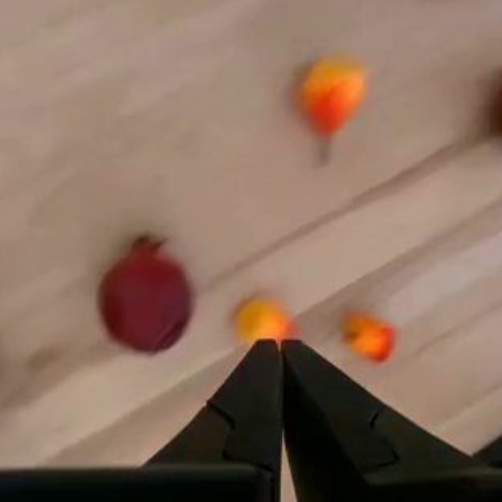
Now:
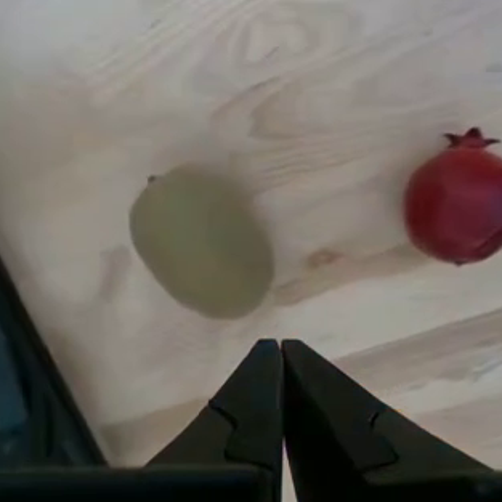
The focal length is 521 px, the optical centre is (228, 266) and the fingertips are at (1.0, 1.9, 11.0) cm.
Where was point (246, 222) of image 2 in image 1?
out of view
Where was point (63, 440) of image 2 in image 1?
out of view
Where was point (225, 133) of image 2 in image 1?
out of view
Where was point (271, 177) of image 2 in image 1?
out of view
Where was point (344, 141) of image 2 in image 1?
[39, 253]
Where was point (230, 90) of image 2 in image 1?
out of view
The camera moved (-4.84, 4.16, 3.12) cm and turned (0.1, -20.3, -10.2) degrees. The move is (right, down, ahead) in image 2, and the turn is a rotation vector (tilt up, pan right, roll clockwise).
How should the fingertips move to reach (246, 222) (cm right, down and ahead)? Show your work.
Match in image 1: out of view, so can't triangulate
Depth by eye ≈ 21.6 cm
Right of the camera = (x − centre x) × depth ÷ focal length = (246 − 228) × 21.6 ÷ 521 = 0.7 cm
Down from the camera = (y − centre y) × depth ÷ focal length = (222 − 266) × 21.6 ÷ 521 = -1.8 cm
From the fingertips = (right, down, depth) − fingertips = (0.7, -1.8, 21.6) − (1.0, 1.9, 11.0) = (-0.3, -3.7, 10.6) cm
Between the fingers? no
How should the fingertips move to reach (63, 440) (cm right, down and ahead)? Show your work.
Match in image 1: out of view, so can't triangulate
Depth by eye ≈ 27.2 cm
Right of the camera = (x − centre x) × depth ÷ focal length = (63 − 228) × 27.2 ÷ 521 = -8.6 cm
Down from the camera = (y − centre y) × depth ÷ focal length = (440 − 266) × 27.2 ÷ 521 = 9.1 cm
From the fingertips = (right, down, depth) − fingertips = (-8.6, 9.1, 27.2) − (1.0, 1.9, 11.0) = (-9.6, 7.2, 16.2) cm
Between the fingers? no
